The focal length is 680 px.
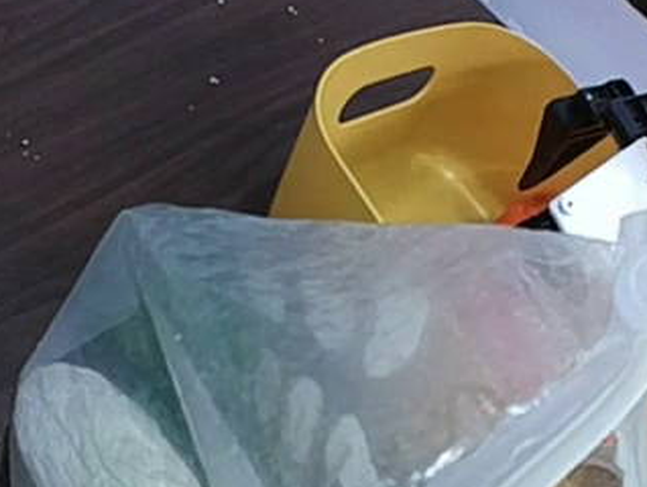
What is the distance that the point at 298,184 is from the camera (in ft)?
1.092

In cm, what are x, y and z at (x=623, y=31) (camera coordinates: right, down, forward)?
(29.5, -21.0, 61.0)

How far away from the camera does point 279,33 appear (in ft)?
1.637

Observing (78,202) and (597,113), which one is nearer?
(597,113)

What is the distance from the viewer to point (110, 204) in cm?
37.1

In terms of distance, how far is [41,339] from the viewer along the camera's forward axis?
1.050 feet

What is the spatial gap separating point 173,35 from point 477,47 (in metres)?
0.206

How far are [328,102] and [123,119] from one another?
0.151 metres

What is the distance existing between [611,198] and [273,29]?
11.92 inches

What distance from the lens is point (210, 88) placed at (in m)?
0.445

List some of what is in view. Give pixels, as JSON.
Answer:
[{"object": "bag", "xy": [403, 390]}]

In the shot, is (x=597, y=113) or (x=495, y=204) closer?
(x=597, y=113)

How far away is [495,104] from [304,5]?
0.182 m

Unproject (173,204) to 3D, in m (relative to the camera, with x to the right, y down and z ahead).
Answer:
(-0.086, -0.023, 0.386)

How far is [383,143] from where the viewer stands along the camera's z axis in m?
0.443

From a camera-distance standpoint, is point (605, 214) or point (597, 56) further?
point (597, 56)

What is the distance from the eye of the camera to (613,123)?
1.029ft

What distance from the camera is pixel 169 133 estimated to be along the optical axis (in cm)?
41.3
